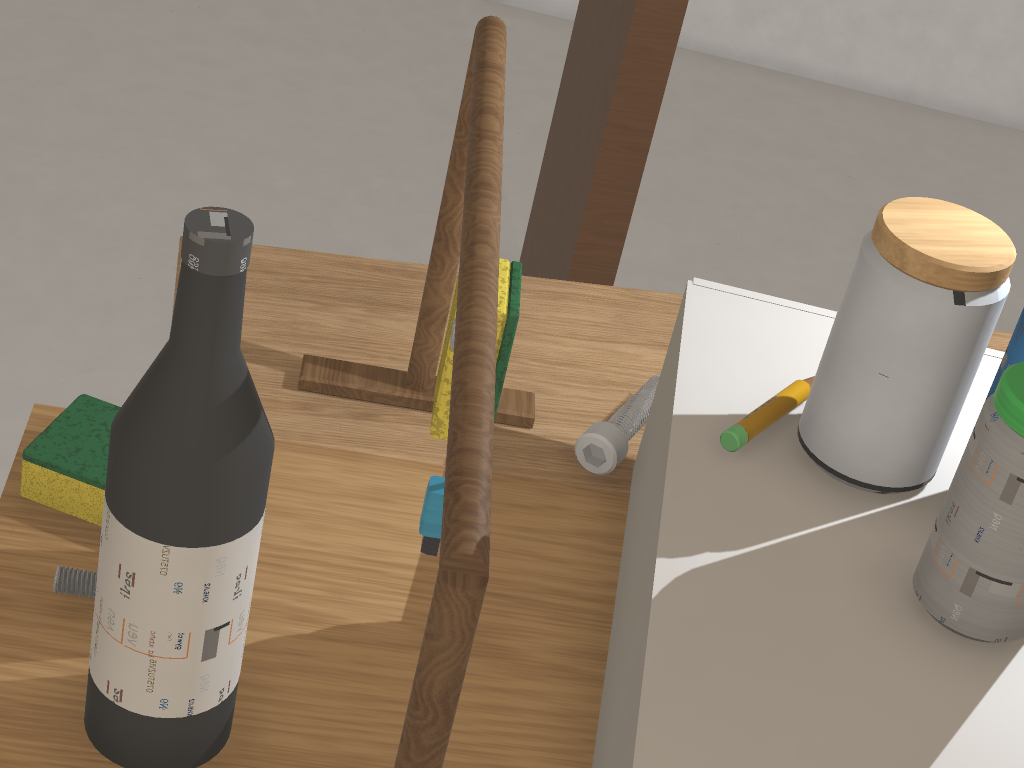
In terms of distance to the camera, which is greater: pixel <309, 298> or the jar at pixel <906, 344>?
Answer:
pixel <309, 298>
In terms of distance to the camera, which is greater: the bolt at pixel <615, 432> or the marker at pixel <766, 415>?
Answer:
the bolt
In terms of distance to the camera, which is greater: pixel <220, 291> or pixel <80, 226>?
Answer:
pixel <80, 226>
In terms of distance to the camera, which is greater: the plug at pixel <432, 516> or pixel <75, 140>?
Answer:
pixel <75, 140>
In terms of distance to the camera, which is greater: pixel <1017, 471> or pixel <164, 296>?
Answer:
pixel <164, 296>
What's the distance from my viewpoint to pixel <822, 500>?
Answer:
0.990 meters
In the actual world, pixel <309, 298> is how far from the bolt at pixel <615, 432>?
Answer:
0.261 meters
